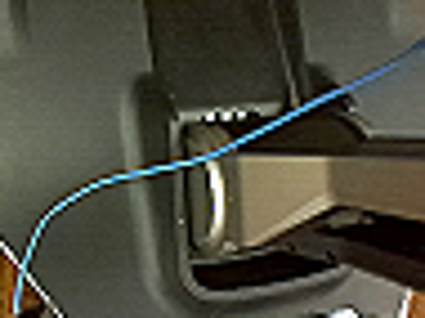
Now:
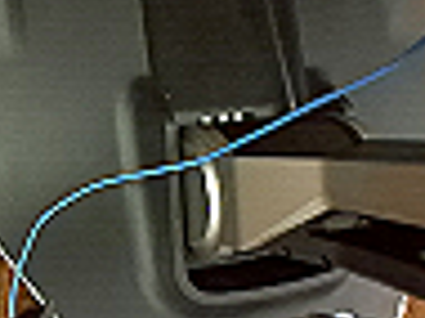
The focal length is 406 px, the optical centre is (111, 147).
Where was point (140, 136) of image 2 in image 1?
[145, 134]
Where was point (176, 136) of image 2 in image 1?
[180, 134]
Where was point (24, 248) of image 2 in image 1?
[29, 246]
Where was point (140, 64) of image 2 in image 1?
[144, 63]
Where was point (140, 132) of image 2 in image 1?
[144, 130]
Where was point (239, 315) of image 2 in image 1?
[244, 311]
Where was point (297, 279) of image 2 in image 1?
[304, 275]
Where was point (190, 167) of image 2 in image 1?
[194, 165]
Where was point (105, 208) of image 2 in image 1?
[110, 205]
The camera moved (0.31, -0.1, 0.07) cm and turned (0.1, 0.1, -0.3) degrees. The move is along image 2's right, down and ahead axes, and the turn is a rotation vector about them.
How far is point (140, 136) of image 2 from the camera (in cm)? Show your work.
Match in image 1: (145, 134)
Lens distortion: small
Corrected for the turn = (145, 134) rotated by (-0.1, -0.1, 0.3) degrees = (144, 135)
Shift in x = 144 - 140 = 4 px, too small to triangulate
Depth by eye ~ 38.8 cm
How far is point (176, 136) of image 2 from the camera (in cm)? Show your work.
Match in image 1: (180, 134)
Lens distortion: small
Corrected for the turn = (180, 134) rotated by (-0.1, -0.1, 0.3) degrees = (179, 135)
Shift in x = 179 - 176 = 3 px, too small to triangulate
Depth by eye ~ 36.8 cm
